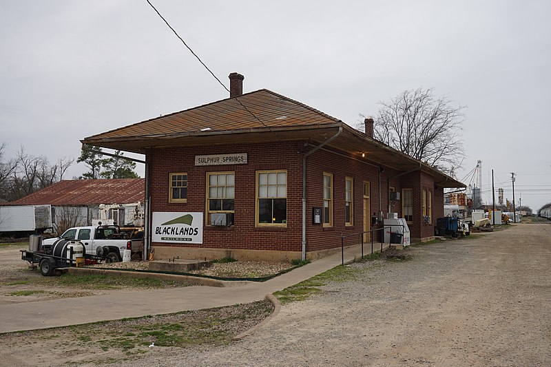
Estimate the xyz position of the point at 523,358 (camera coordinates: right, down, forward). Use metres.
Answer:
(2.85, 2.01, 5.68)

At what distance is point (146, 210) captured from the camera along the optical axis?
17344mm

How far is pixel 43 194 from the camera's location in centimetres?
4581

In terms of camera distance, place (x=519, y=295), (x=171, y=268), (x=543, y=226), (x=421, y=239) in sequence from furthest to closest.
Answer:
(x=543, y=226) → (x=421, y=239) → (x=171, y=268) → (x=519, y=295)

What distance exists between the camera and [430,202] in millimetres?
29641

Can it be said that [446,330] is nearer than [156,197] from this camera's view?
Yes

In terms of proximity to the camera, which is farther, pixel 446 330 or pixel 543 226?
pixel 543 226

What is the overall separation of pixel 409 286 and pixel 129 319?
20.0 ft

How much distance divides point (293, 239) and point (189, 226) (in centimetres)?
382

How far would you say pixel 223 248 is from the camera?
16.1 m

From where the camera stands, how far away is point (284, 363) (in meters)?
5.73

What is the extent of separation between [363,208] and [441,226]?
14.2m

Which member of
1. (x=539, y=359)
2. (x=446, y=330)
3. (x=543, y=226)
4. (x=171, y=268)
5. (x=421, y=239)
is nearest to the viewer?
(x=539, y=359)

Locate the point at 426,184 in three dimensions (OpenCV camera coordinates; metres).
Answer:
(8.76, 0.04, 28.69)

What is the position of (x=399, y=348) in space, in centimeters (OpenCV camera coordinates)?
(156, 207, 624)

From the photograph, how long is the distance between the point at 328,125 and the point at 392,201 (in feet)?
41.7

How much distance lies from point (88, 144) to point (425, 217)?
18.3m

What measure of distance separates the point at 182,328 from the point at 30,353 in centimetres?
229

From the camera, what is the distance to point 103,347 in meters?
6.81

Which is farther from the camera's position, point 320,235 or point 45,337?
point 320,235

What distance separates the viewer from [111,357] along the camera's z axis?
20.6 ft

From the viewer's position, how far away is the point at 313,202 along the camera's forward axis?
15.5m

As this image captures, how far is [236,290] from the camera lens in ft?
37.2
